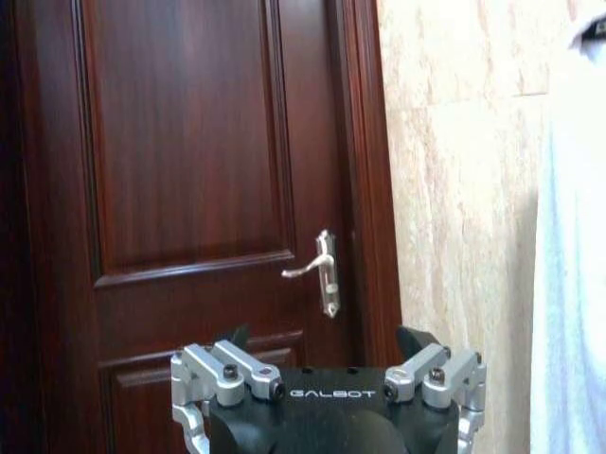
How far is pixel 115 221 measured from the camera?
664 mm

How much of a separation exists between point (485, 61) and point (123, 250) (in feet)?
2.700

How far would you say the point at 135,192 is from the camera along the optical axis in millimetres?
669

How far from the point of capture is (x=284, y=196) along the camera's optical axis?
27.28 inches

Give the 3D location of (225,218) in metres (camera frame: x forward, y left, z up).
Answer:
(0.683, 0.182, 0.018)

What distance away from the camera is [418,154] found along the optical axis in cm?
61.7

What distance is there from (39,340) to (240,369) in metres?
0.748

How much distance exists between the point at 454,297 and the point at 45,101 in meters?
0.914

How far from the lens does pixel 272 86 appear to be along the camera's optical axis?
69.7 cm

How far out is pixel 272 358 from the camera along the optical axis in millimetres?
674

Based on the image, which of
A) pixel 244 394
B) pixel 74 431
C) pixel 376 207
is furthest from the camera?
pixel 74 431

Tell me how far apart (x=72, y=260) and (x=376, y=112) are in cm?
67.8

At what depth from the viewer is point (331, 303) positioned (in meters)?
0.680

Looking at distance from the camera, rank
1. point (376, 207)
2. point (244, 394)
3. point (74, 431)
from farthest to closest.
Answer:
point (74, 431)
point (376, 207)
point (244, 394)

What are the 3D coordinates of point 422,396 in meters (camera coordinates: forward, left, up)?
(0.123, -0.046, -0.051)

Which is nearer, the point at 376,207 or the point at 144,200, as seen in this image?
the point at 376,207

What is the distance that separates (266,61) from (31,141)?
1.704 feet

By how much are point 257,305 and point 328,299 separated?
0.158 m

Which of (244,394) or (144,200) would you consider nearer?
(244,394)

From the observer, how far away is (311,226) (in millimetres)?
694

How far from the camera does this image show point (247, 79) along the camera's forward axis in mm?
694

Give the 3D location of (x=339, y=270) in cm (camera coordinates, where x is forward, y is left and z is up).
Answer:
(69.1, -7.1, -7.1)

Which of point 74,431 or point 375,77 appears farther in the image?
point 74,431
